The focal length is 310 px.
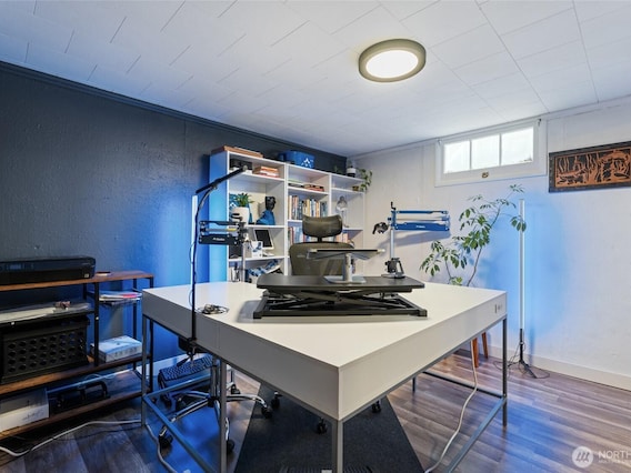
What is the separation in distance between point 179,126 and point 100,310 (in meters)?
1.80

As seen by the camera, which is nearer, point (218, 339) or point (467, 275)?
point (218, 339)

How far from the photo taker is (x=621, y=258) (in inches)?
104

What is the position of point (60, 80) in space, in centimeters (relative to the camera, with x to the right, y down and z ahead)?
(-193, -118, 240)

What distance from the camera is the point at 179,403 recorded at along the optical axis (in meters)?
2.31

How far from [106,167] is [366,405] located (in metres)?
2.79

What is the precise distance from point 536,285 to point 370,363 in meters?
2.99

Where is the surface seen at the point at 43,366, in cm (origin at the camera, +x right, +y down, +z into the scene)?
(-174, 84, 204)

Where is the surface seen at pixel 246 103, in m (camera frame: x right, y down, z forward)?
(-0.62, -1.19, 2.82)

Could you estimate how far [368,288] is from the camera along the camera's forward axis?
129cm

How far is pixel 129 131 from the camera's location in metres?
2.77

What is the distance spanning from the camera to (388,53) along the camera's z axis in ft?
6.35

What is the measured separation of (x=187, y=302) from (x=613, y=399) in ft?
10.7

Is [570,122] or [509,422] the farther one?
[570,122]

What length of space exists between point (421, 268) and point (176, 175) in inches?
112

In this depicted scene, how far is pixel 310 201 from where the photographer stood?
13.1ft

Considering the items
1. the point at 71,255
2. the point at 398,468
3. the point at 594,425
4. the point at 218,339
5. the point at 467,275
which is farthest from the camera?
the point at 467,275

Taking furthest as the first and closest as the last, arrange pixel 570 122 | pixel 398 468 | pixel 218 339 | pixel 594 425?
pixel 570 122 > pixel 594 425 > pixel 398 468 > pixel 218 339

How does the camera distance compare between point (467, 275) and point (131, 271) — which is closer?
point (131, 271)

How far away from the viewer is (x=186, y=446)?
1.50 metres

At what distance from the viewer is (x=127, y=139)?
2.76m

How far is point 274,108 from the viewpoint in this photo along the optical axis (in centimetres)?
291

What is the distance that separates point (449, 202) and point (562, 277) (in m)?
1.33
